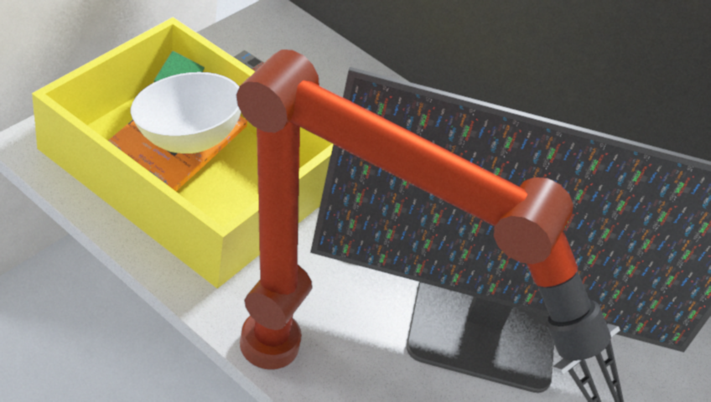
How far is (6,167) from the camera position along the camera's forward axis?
5.127 feet

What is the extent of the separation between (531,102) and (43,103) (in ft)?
2.646

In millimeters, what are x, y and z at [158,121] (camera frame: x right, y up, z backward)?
(-314, 128, -1572)

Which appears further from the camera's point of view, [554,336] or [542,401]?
[542,401]

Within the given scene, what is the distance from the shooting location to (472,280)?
4.626 ft

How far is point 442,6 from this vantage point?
1.727m

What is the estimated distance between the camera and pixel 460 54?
5.755 feet

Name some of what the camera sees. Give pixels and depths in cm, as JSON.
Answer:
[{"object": "bowl", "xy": [187, 111], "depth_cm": 159.7}]

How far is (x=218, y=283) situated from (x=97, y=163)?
26.3cm

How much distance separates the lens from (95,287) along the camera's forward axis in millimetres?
2164

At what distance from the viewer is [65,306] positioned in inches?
83.35

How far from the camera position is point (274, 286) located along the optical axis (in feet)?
4.193

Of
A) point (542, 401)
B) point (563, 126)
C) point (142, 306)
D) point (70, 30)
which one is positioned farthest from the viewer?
point (142, 306)

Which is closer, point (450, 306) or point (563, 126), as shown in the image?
point (563, 126)

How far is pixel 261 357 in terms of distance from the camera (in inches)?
53.65

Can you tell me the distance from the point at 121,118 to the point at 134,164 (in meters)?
0.253

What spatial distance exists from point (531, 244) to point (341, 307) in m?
0.494

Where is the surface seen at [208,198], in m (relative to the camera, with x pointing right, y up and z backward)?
(-0.236, 0.003, -1.582)
